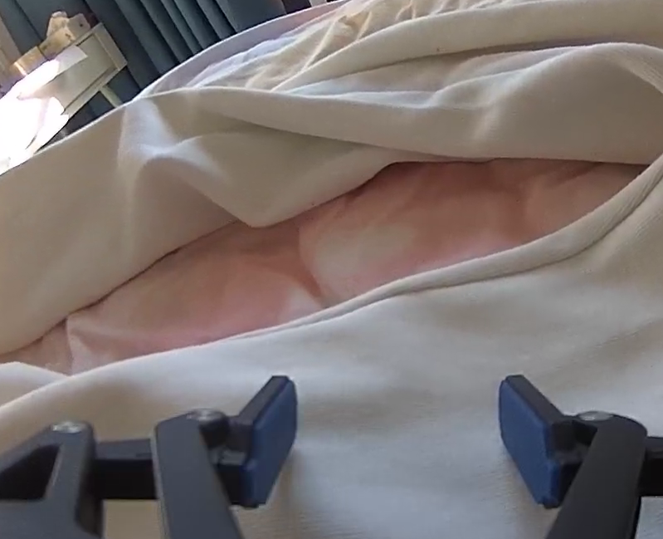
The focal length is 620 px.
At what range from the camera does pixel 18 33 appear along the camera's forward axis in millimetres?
1837

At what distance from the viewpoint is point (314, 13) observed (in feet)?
1.999

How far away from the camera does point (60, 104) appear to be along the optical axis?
1.538 metres

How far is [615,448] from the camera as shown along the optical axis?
82mm

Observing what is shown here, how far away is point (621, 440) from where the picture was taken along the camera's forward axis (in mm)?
85

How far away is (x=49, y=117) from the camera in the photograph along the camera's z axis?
4.916 ft

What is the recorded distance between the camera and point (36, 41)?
1865 mm

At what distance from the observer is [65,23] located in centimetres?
162.5

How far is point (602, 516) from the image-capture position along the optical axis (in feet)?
0.217
